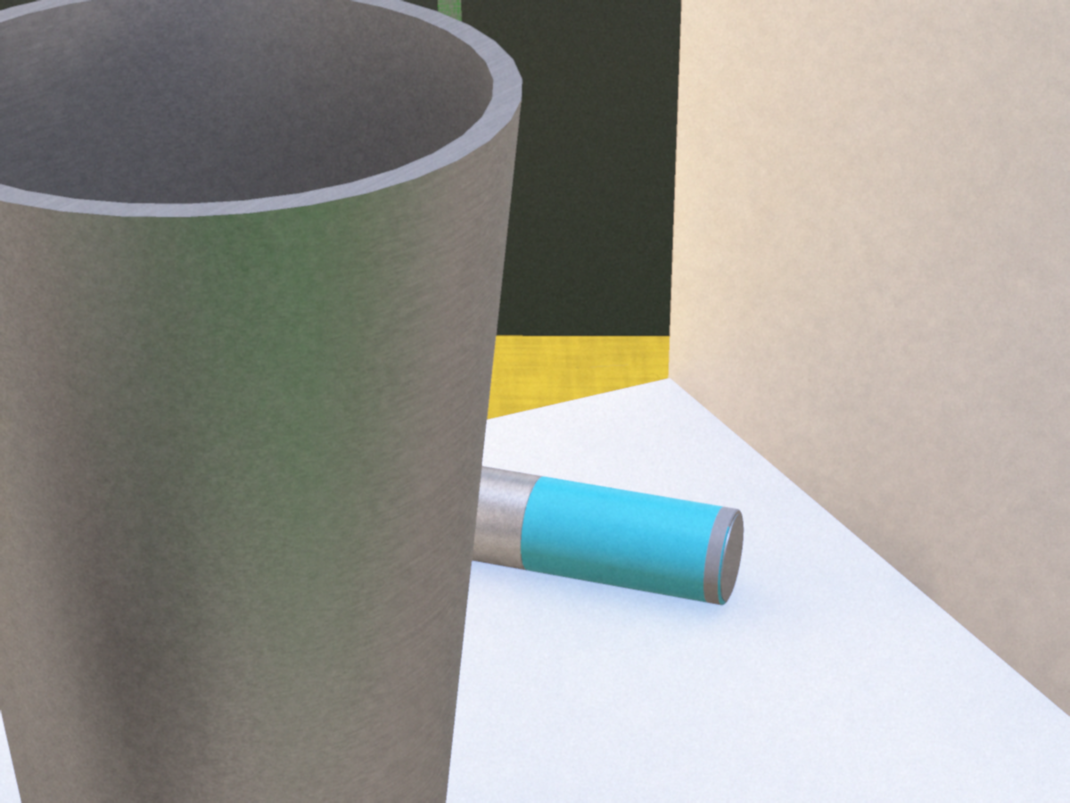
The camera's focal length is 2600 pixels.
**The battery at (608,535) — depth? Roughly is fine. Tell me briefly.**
Roughly 15 inches.

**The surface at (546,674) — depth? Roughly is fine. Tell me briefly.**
Roughly 14 inches.

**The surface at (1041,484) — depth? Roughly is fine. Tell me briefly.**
Roughly 14 inches.

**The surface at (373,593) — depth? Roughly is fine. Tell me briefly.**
Roughly 11 inches.

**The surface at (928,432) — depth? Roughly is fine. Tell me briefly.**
Roughly 15 inches.

